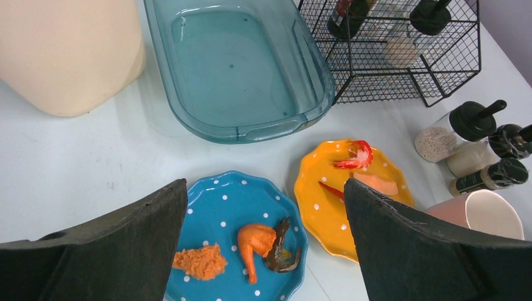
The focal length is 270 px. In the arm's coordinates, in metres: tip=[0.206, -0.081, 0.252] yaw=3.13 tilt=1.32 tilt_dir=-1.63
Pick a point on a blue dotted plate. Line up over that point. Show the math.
Blue dotted plate: pixel (235, 200)
Going straight down, the gripper lands at: (234, 241)
Gap right in the picture: about -0.002 m
Gap up in the picture: about 0.057 m
Picture right, in the arm's axes = (cos(yaw), sin(yaw)) = (cos(3.13), sin(3.13)) = (-1.000, 0.012)
Picture up, in the arm's axes = (-sin(yaw), cos(yaw)) = (-0.012, -1.000)
Move = gap right * picture right + gap up * picture up = -0.002 * (-1.000, 0.012) + 0.057 * (-0.012, -1.000) = (0.001, -0.057) m
New position = tip + move = (0.206, -0.081) + (0.001, -0.057) = (0.207, -0.138) m
Length of the move = sqrt(0.001^2 + (-0.057)^2) = 0.057 m
Already lined up (within 0.02 m)? 0.057 >= 0.02, so no
